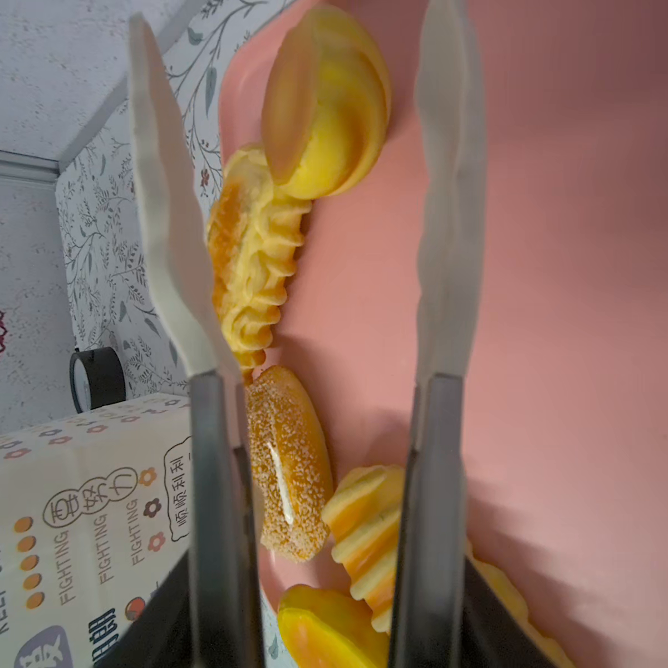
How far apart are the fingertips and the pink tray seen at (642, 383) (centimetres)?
12.5 cm

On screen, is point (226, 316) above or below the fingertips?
above

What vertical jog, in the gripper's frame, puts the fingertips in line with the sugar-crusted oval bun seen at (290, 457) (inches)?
2.7 in down

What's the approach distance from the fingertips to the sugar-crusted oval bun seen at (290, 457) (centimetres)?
9.4 cm

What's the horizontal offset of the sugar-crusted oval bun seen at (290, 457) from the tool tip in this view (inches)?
0.7 in to the left

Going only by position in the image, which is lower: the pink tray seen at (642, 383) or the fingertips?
the fingertips

